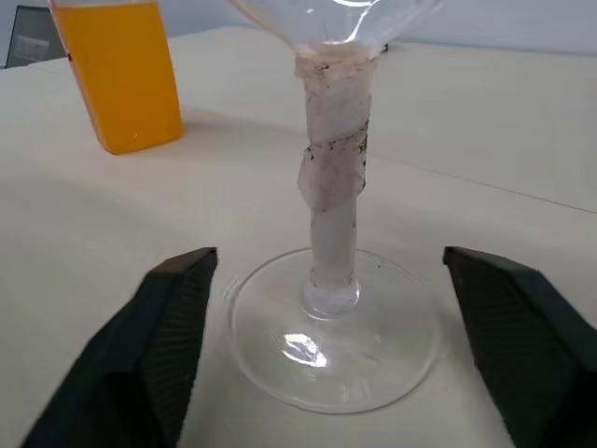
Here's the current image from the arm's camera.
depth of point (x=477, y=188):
0.185 meters
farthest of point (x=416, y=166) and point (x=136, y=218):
Point (x=416, y=166)
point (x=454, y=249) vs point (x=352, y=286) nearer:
Point (x=454, y=249)
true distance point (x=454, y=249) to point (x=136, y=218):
0.144 meters
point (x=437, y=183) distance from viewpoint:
0.190 meters
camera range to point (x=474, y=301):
0.086 meters
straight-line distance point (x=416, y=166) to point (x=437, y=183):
0.022 meters
